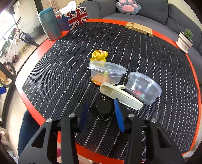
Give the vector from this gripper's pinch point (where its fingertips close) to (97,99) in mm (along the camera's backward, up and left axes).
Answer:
(-3, 7, 7)

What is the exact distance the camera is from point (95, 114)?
11.8 cm

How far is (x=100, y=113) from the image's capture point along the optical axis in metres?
0.110

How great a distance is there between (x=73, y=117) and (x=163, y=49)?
31.8cm

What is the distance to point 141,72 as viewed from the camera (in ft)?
0.497

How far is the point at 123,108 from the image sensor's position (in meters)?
0.092

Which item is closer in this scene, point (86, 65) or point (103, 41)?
point (86, 65)

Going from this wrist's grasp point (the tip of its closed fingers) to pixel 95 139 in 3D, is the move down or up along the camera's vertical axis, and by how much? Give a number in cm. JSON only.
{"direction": "down", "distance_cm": 5.5}

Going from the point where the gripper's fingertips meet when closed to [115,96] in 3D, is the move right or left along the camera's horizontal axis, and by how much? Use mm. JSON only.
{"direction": "right", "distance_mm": 22}

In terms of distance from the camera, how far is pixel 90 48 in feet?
0.636

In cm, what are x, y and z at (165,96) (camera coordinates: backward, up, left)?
(-12.1, -3.1, -13.6)

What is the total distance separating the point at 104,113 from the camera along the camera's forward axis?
0.355 ft

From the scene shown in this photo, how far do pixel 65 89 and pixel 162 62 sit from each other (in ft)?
0.832

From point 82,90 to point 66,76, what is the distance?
0.054m

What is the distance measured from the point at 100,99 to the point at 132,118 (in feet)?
0.230

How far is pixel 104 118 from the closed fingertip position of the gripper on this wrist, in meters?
0.027

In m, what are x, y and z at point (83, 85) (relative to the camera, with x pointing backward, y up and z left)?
(-0.146, -0.007, 0.032)

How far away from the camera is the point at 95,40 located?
211 millimetres

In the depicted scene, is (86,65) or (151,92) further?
(86,65)

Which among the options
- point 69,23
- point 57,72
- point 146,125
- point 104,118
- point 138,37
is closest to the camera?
point 146,125

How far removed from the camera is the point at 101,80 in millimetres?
118

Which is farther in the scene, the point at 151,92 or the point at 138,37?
the point at 138,37

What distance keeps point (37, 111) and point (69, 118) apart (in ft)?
0.401

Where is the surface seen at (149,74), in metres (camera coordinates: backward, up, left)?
(-0.149, 0.017, -0.110)

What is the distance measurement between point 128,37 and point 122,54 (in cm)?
11.4

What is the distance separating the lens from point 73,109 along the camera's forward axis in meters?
0.123

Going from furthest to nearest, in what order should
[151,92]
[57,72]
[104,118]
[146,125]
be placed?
[57,72] > [104,118] > [151,92] > [146,125]
